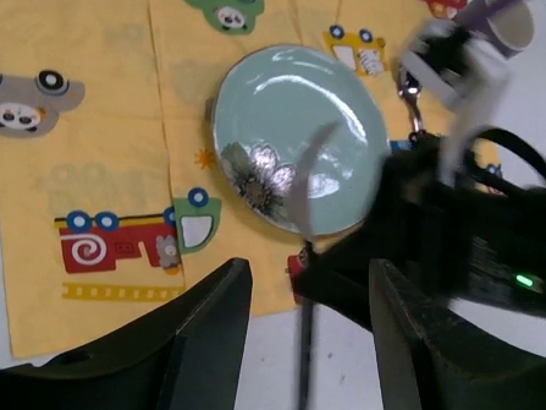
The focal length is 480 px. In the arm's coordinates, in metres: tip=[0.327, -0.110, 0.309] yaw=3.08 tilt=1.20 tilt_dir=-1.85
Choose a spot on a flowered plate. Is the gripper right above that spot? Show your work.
Flowered plate: at (286, 91)
Going straight down, the gripper lands at: (153, 312)
Error right in the picture ≈ 0.109 m
Error up in the picture ≈ 0.221 m
Picture right, in the arm's axes = (cos(yaw), sin(yaw)) = (cos(3.08), sin(3.08)) = (-0.998, 0.062)
Picture up, in the arm's axes = (-sin(yaw), cos(yaw)) = (-0.062, -0.998)
Move = error right · picture right + error up · picture up = 0.109 · (-0.998, 0.062) + 0.221 · (-0.062, -0.998) = (-0.122, -0.214) m
New position = tip + move = (0.327, -0.110) + (-0.122, -0.214) = (0.205, -0.324) m
Distance to move = √((-0.122)² + (-0.214)²) = 0.246 m
Lined up (within 0.02 m)? 0.246 ≥ 0.02, so no
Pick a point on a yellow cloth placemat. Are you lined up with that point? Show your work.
Yellow cloth placemat: at (106, 54)
Going straight down, the gripper lands at: (153, 312)
Error right in the picture ≈ -0.059 m
Error up in the picture ≈ 0.218 m
Picture right, in the arm's axes = (cos(yaw), sin(yaw)) = (cos(3.08), sin(3.08)) = (-0.998, 0.062)
Picture up, in the arm's axes = (-sin(yaw), cos(yaw)) = (-0.062, -0.998)
Move = error right · picture right + error up · picture up = -0.059 · (-0.998, 0.062) + 0.218 · (-0.062, -0.998) = (0.045, -0.221) m
New position = tip + move = (0.327, -0.110) + (0.045, -0.221) = (0.372, -0.331) m
Distance to move = √(0.045² + (-0.221)²) = 0.226 m
Lined up (within 0.02 m)? 0.226 ≥ 0.02, so no
